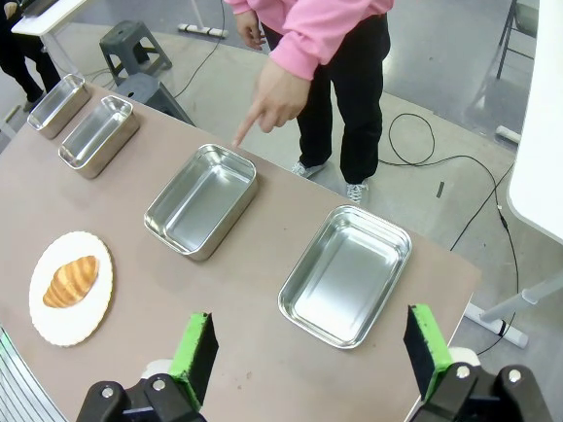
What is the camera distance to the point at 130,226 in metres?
0.606

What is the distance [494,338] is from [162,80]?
7.856ft

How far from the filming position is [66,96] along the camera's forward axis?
84.7cm

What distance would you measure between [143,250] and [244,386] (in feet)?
0.948

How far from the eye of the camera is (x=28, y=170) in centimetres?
74.7

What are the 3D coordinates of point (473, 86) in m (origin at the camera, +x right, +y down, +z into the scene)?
(1.086, -0.723, 1.715)

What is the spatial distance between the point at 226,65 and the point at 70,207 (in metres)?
1.744

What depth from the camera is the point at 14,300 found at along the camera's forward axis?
0.580 meters

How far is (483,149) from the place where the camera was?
151.6 cm

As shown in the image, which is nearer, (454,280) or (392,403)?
(392,403)

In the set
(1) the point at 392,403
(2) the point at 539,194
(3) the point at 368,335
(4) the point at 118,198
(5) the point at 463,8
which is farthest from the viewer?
(5) the point at 463,8

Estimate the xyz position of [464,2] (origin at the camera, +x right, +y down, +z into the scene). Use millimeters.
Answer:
(1380, -1613, 2101)

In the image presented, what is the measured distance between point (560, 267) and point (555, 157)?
3.261 ft

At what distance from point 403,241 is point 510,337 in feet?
3.460

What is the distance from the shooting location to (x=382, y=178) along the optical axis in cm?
154.1

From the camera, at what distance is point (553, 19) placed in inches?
29.22

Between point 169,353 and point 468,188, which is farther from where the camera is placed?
point 468,188

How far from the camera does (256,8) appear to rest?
0.767 m

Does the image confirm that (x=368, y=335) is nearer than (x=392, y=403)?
No

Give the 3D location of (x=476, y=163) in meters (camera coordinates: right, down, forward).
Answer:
(0.926, -0.230, 1.485)

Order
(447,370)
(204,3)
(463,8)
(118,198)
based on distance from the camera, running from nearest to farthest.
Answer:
(447,370) < (118,198) < (463,8) < (204,3)

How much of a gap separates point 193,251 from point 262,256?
0.105 metres

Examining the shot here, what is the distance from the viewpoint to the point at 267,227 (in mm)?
561
